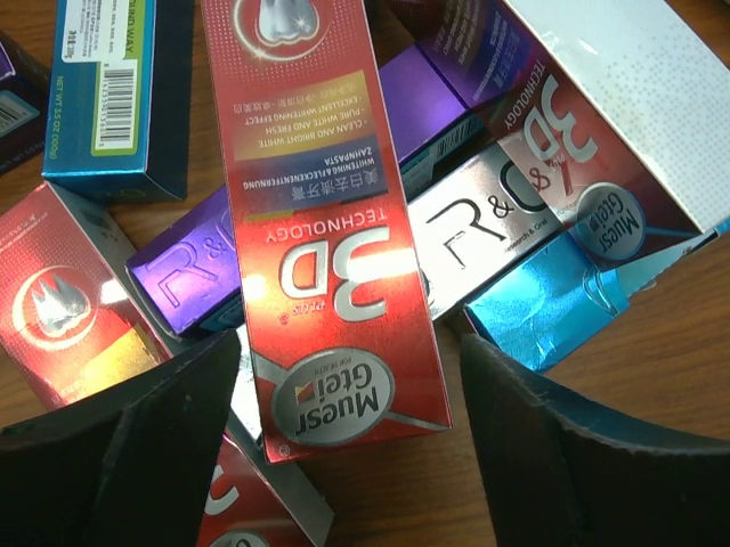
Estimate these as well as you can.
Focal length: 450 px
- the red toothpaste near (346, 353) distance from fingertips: 1.6 centimetres.
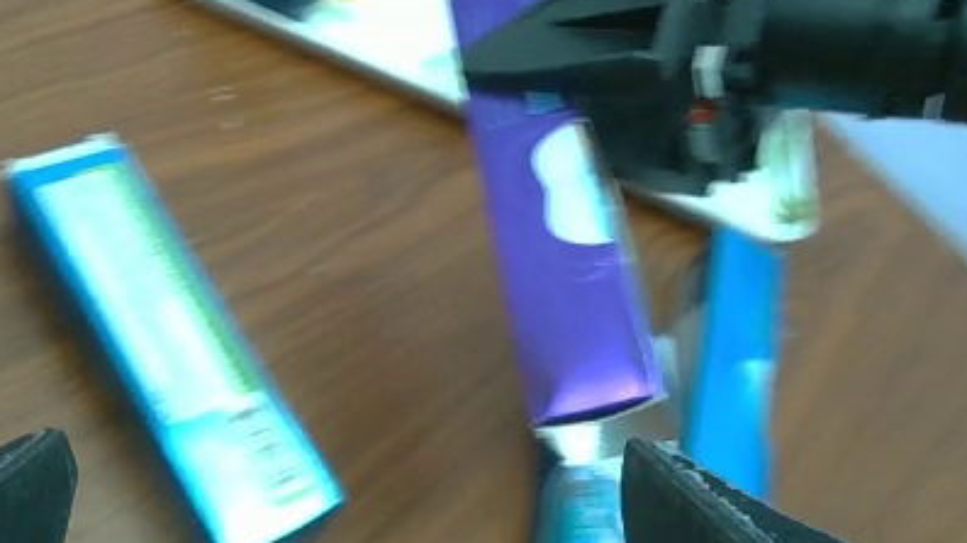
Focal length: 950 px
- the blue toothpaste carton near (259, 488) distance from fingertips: 20.6 centimetres.
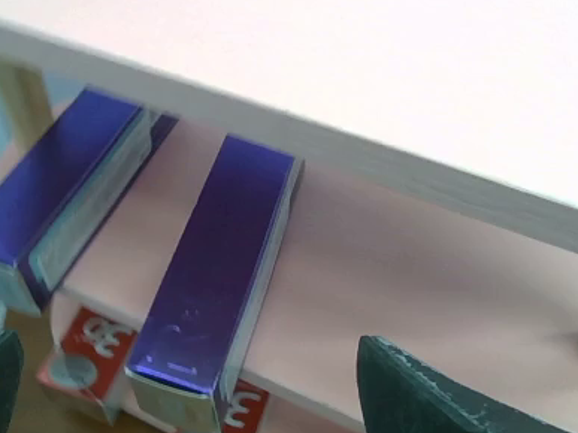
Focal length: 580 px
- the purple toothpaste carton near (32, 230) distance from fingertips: 16.8 centimetres.
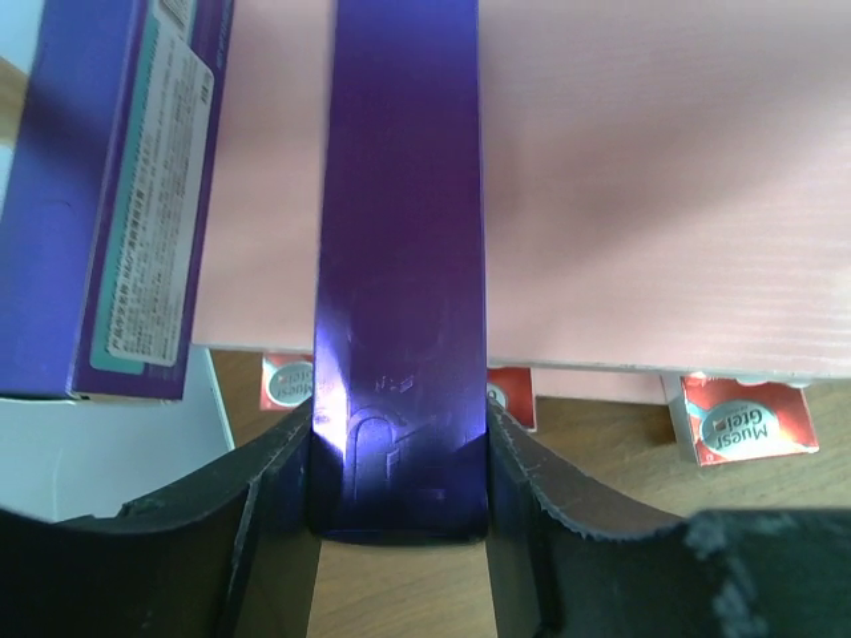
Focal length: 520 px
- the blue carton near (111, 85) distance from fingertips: 14.3 centimetres.
